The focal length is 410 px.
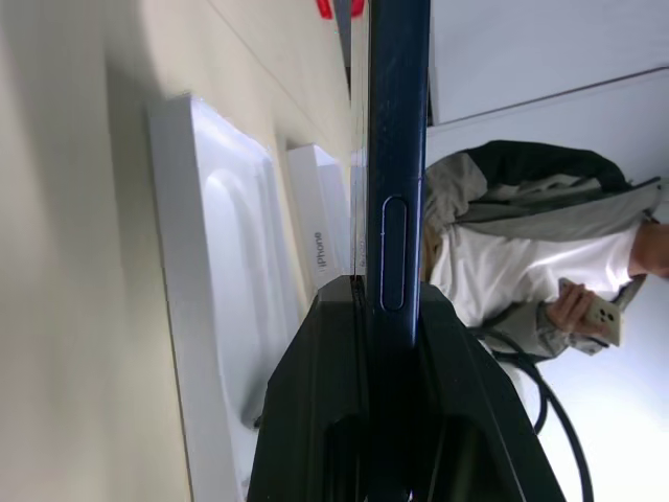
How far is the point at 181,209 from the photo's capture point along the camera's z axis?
178 millimetres

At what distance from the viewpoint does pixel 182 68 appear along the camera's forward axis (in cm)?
21.8

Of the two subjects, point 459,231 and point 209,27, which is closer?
point 209,27

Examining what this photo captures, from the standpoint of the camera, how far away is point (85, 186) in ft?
0.454

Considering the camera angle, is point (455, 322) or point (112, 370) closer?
point (455, 322)

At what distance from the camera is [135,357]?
14.5 cm

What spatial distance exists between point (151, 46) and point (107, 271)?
11.8 centimetres

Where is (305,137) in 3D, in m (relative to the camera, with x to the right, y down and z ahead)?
(-0.034, -0.124, 0.445)

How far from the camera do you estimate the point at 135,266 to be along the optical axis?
154mm

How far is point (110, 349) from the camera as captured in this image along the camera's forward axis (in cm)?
13.5

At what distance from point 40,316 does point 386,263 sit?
0.343 ft

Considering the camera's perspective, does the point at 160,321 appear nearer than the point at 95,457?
No

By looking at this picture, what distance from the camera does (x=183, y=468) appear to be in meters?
0.157

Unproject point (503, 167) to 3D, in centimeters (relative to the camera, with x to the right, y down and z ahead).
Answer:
(35.9, -18.3, 89.0)

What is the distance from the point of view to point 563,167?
87.5 centimetres

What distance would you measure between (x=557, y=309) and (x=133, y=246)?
89.8cm

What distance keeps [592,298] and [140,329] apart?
90.7 centimetres
